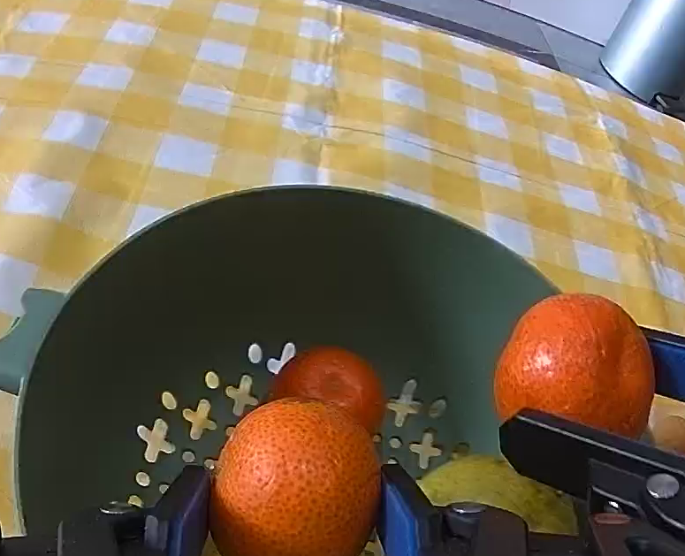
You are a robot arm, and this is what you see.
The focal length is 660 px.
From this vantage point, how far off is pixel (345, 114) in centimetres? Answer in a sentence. Pixel (345, 114) sits about 40.6 centimeters away.
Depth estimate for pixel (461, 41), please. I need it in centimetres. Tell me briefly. Around 52.3 centimeters.
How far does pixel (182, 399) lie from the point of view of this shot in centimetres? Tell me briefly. 24.6 centimeters.
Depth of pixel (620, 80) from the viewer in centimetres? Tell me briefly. About 158.0 centimeters from the camera.
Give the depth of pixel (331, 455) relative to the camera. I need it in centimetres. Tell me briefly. Approximately 13.2 centimeters.
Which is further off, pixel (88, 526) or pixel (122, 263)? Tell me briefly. Pixel (122, 263).
